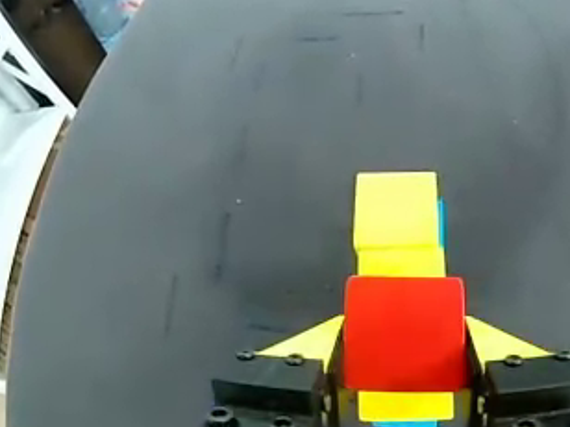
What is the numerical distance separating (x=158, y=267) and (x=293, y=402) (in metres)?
0.21

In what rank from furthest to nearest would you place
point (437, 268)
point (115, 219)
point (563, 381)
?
point (115, 219), point (437, 268), point (563, 381)

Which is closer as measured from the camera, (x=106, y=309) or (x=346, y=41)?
(x=106, y=309)

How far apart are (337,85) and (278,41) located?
83mm

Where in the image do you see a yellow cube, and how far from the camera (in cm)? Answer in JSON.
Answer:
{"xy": [396, 213], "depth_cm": 13.7}

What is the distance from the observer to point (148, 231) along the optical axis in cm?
27.9

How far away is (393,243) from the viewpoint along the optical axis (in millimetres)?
133

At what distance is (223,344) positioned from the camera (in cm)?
23.0

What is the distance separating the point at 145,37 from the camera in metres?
0.39

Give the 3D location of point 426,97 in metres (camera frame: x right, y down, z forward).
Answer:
(0.100, -0.085, 0.259)

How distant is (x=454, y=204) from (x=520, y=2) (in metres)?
0.23

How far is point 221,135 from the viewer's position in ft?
0.97

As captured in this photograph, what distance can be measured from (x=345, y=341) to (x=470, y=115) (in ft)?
0.68

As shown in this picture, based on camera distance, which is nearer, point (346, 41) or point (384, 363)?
point (384, 363)

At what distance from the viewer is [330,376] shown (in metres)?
0.09

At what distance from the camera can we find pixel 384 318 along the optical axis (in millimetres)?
104

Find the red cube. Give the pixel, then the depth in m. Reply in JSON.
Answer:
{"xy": [404, 333], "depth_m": 0.101}

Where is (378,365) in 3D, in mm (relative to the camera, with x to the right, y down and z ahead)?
(24, 42, 100)

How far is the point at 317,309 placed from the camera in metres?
0.22
